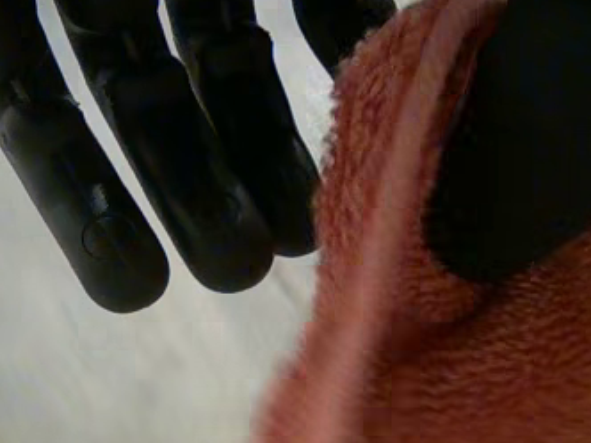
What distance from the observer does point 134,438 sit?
585mm

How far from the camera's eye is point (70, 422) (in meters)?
0.599

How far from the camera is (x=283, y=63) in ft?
2.922

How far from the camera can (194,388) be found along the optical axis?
24.07 inches

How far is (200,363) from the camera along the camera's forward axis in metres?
0.628

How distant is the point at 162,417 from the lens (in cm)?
59.6

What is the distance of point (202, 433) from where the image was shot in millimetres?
583

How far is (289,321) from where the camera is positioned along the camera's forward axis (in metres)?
0.653
